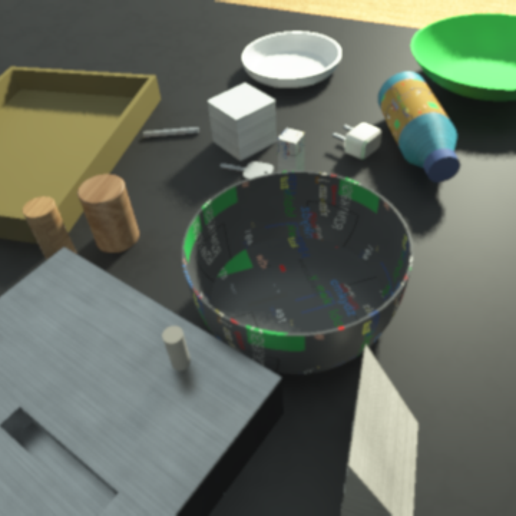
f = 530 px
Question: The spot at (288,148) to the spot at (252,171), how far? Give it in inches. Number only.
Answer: 2.4

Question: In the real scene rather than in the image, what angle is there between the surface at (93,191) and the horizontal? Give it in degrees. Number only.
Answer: 0

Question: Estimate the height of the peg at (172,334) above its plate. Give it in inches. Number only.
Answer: 1.2

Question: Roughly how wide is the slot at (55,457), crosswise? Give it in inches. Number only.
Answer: 0.6

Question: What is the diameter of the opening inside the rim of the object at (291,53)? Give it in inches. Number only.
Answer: 4.8

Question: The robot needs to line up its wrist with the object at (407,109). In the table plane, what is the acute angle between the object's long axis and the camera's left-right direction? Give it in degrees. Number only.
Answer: 84

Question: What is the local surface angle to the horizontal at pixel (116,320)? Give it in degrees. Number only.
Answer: 0

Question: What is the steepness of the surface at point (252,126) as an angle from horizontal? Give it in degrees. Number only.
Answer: 90

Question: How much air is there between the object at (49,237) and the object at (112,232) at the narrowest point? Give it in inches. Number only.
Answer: 0.8

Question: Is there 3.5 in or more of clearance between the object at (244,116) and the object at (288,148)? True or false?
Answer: False.

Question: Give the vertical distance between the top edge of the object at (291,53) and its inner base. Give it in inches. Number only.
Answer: 0.8

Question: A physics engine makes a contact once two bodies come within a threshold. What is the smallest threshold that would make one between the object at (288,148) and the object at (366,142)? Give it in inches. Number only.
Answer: 2.3

